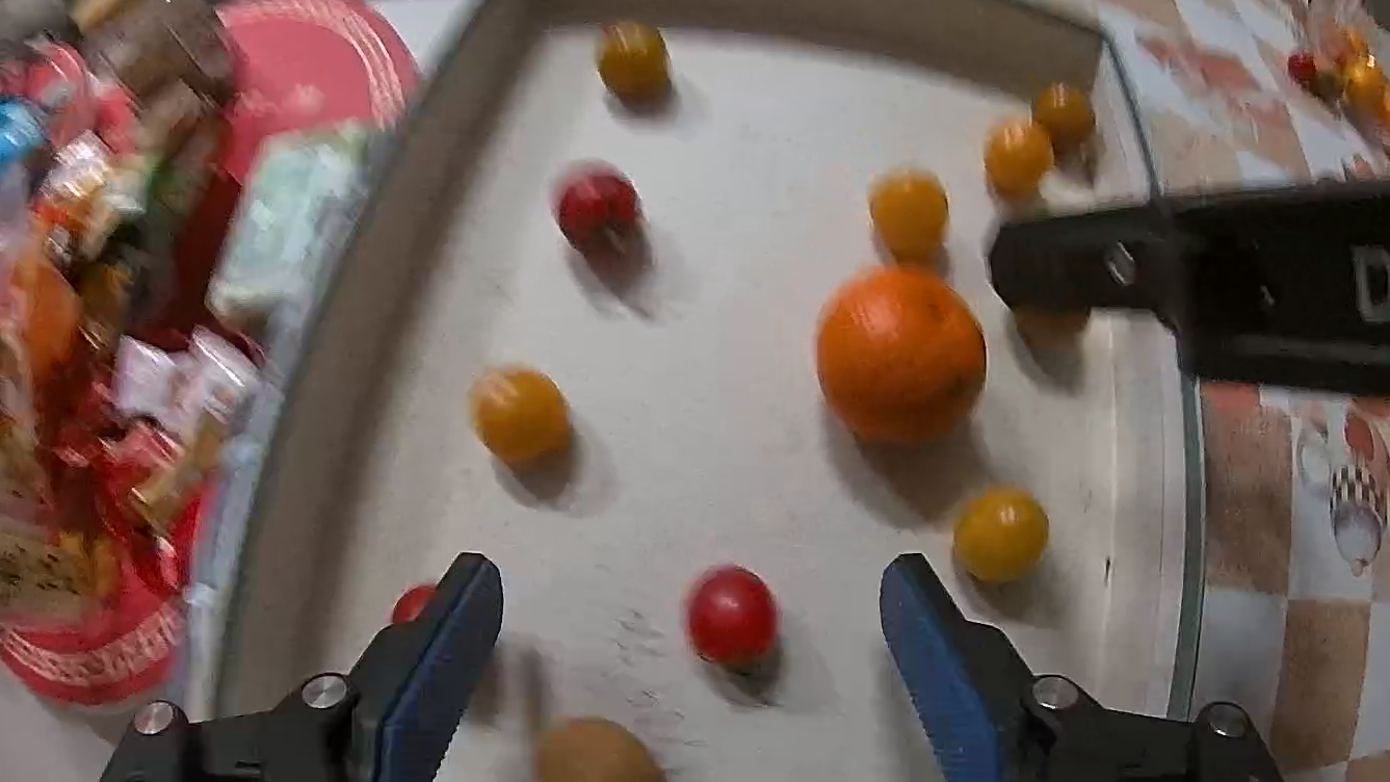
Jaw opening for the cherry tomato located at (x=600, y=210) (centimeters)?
2.0

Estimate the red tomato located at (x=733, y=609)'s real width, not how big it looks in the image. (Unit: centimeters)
1.8

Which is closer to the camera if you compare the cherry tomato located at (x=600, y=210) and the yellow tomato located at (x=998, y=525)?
yellow tomato

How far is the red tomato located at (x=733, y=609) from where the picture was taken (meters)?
0.119

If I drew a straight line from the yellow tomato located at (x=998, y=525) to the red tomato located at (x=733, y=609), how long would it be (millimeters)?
59

